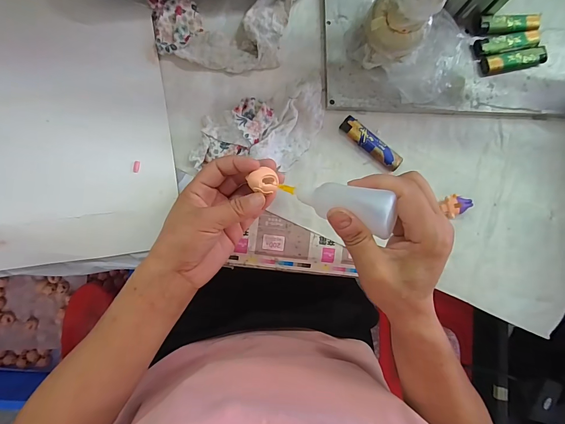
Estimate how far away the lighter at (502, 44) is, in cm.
38.6
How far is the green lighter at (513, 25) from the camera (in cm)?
39.0
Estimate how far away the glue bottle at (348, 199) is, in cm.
25.3
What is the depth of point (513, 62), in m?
0.38
